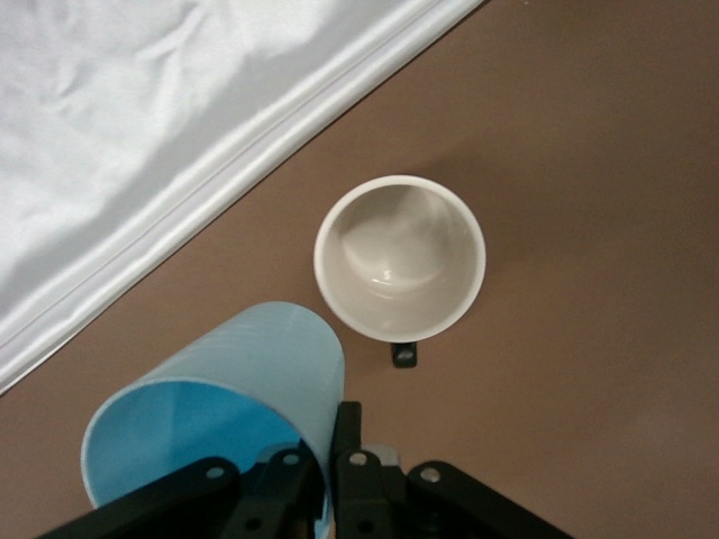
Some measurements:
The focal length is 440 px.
grip width for the cup at pixel <400, 255> ... 0.092 m.
the cup at pixel <400, 255> z distance from camera ... 0.325 m.
